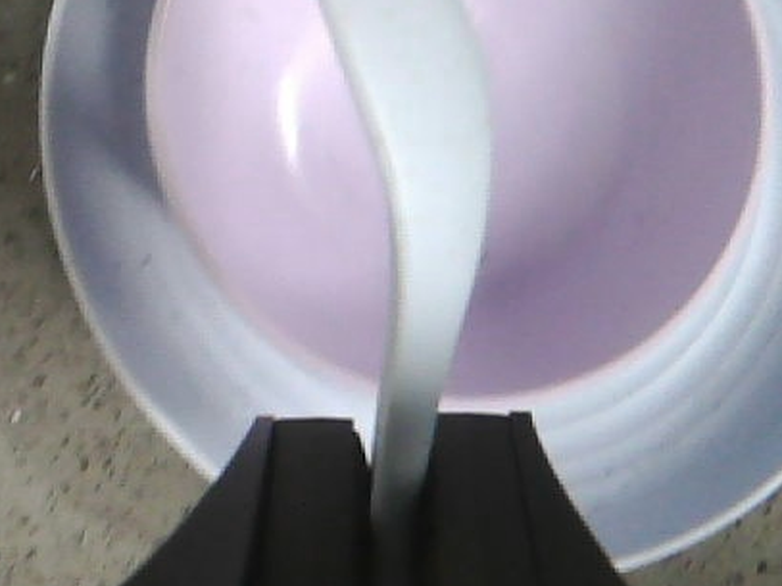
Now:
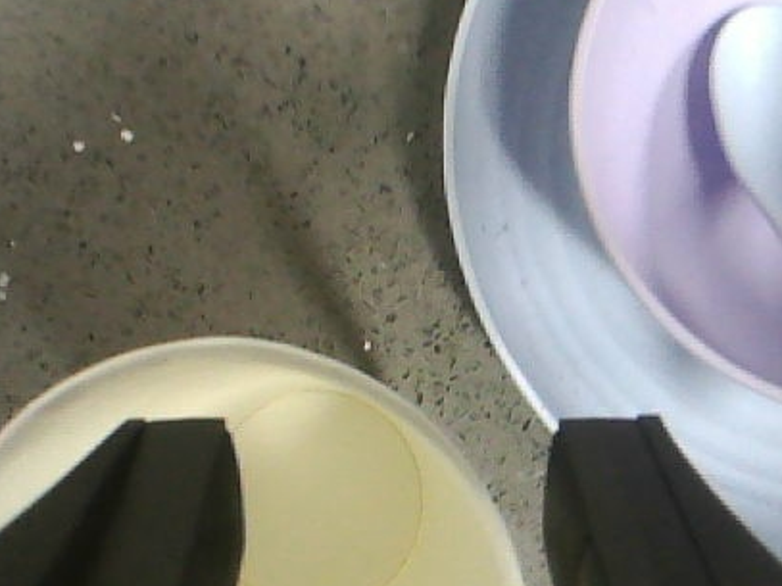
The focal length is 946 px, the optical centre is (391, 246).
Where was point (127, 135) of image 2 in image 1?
out of view
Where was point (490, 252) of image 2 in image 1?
[128, 291]
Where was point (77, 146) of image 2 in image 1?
out of view
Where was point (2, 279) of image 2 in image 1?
out of view
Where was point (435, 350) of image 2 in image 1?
[96, 407]
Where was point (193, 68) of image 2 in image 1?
out of view
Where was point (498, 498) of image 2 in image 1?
hidden
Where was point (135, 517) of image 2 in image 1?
on the gripper
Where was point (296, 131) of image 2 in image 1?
out of view
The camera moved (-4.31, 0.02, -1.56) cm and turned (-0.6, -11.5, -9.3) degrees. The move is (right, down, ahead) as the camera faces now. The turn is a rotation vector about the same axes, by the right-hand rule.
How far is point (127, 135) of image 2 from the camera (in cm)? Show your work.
Match in image 1: out of view, so can't triangulate
Depth by eye ≈ 28.0 cm
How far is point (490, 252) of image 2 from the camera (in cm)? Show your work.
Match in image 1: (128, 291)
Lens distortion: small
Without the rotation = (128, 291) rotated by (0.6, 11.5, 9.3) degrees = (321, 253)
Parallax in x = 321 − 490 = -169 px
Pixels from centre = 321 − 391 = -70 px
Depth = (focal length × move right − pixels from centre × move ahead) / parallax = (946 × (-4.31) − (-70) × (-1.56)) / (-169) = (-4077.26 − 109.2) / (-169) = -4186.46 / (-169) = 24.8 cm
